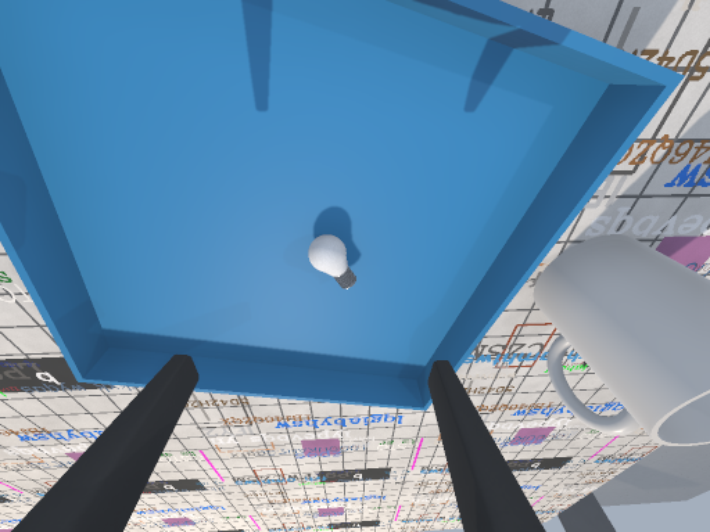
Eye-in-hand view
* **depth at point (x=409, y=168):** 146 mm.
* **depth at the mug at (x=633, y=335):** 138 mm.
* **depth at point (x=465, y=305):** 207 mm.
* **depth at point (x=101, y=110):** 123 mm.
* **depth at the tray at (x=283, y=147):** 136 mm.
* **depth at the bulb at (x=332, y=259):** 151 mm.
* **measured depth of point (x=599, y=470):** 447 mm.
